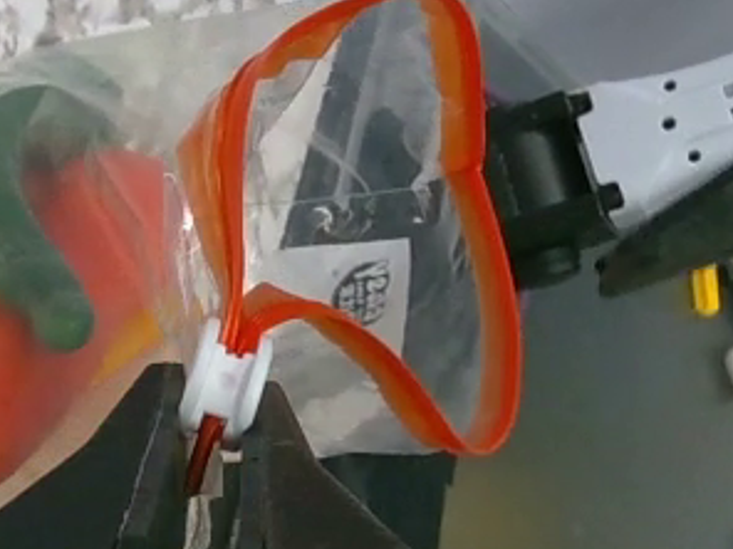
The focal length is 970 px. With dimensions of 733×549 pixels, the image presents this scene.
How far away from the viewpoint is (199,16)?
0.531 m

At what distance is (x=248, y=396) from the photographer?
0.121 m

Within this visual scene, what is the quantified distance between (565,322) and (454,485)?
189 millimetres

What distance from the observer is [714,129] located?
45.0 centimetres

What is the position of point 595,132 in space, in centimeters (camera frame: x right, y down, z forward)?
(10.5, -6.6, 46.8)

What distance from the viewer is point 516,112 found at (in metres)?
0.480

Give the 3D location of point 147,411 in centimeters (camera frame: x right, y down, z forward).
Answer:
(-2.7, 1.7, 11.8)

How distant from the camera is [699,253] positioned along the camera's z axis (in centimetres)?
11.7

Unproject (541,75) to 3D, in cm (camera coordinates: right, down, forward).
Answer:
(13.6, -15.9, 79.5)

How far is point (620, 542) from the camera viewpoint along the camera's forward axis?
67.0cm

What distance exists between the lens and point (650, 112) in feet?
1.511

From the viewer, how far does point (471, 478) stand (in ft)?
1.891

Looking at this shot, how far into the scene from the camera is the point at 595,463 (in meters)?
0.678

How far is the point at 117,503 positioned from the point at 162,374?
47 millimetres
